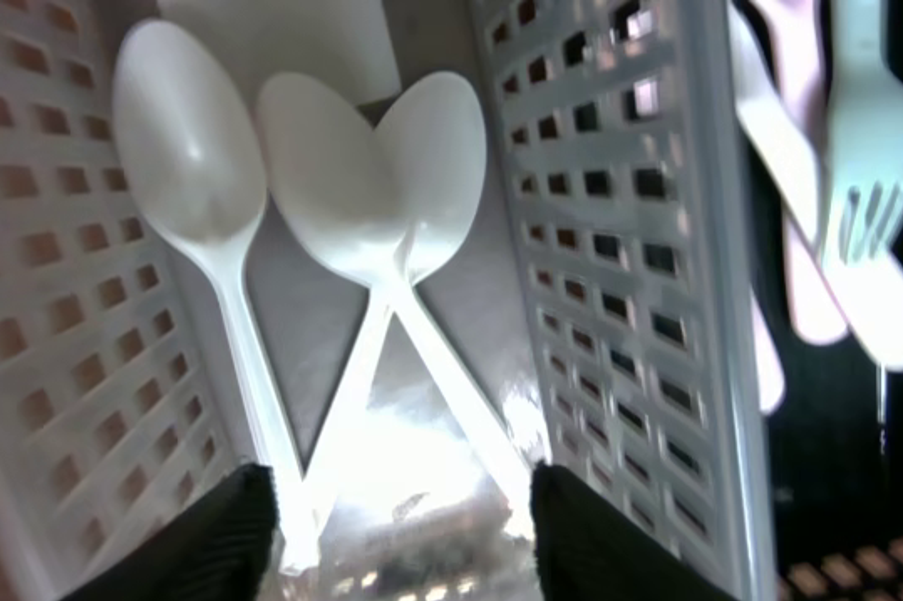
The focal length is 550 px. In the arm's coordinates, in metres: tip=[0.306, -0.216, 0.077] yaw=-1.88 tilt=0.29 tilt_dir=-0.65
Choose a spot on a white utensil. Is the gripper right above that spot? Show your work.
White utensil: pixel (181, 118)
Going straight down, the gripper lands at: (366, 360)
Gap right in the picture ≈ -0.051 m
Gap up in the picture ≈ 0.073 m
Picture right, in the arm's axes = (cos(yaw), sin(yaw)) = (cos(-1.88), sin(-1.88)) = (-0.304, -0.953)
Picture up, in the arm's axes = (-sin(yaw), cos(yaw)) = (0.953, -0.304)
Move = gap right · picture right + gap up · picture up = -0.051 · (-0.304, -0.953) + 0.073 · (0.953, -0.304) = (0.085, 0.026) m
New position = tip + move = (0.306, -0.216) + (0.085, 0.026) = (0.391, -0.190) m
Distance to move = √(0.085² + 0.026²) = 0.089 m
Lined up (within 0.02 m)? 0.089 ≥ 0.02, so no
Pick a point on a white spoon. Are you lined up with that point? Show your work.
White spoon: pixel (431, 131)
Going straight down, the gripper lands at: (366, 360)
Gap right in the picture ≈ 0.019 m
Gap up in the picture ≈ 0.071 m
Picture right, in the arm's axes = (cos(yaw), sin(yaw)) = (cos(-1.88), sin(-1.88)) = (-0.304, -0.953)
Picture up, in the arm's axes = (-sin(yaw), cos(yaw)) = (0.953, -0.304)
Move = gap right · picture right + gap up · picture up = 0.019 · (-0.304, -0.953) + 0.071 · (0.953, -0.304) = (0.062, -0.040) m
New position = tip + move = (0.306, -0.216) + (0.062, -0.040) = (0.368, -0.256) m
Distance to move = √(0.062² + (-0.040)²) = 0.074 m
Lined up (within 0.02 m)? 0.074 ≥ 0.02, so no
